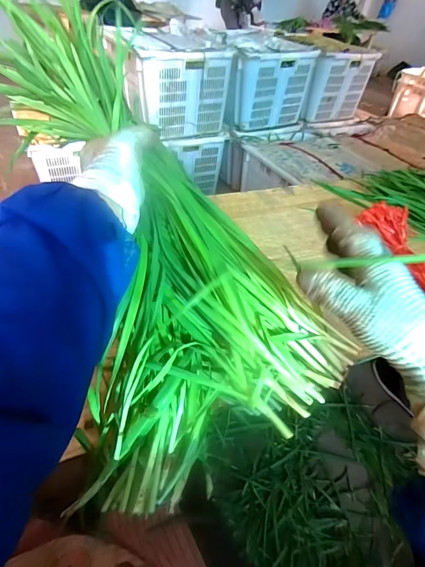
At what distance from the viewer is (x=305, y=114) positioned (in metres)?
1.996

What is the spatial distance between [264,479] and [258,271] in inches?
31.18

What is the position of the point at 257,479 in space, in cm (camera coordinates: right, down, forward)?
(12.1, 53.0, 88.7)

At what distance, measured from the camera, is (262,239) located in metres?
0.631

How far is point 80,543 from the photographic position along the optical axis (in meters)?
0.425

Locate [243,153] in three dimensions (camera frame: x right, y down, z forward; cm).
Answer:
(16.0, -68.1, 171.7)

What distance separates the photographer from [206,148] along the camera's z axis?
173.1cm

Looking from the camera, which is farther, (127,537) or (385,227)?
(385,227)

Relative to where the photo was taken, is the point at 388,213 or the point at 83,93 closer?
the point at 83,93

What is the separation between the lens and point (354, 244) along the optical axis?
265 millimetres

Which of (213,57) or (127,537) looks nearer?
(127,537)

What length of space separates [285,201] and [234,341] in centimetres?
51.2

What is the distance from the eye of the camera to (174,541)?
413 mm

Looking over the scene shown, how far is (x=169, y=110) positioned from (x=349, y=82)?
3.849 feet

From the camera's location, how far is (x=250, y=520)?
0.798 m

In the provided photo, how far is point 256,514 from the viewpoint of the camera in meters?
0.813

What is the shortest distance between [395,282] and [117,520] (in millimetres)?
447

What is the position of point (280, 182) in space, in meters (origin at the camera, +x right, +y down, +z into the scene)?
(0.320, -0.476, 1.549)

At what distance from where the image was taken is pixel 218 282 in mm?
297

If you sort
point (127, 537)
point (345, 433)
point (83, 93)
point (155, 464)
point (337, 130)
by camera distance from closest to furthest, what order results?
point (155, 464)
point (83, 93)
point (127, 537)
point (345, 433)
point (337, 130)

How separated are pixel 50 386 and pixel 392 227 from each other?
2.023ft

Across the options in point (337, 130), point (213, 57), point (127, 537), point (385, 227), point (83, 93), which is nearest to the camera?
point (83, 93)

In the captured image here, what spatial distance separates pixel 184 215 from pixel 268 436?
0.835 metres
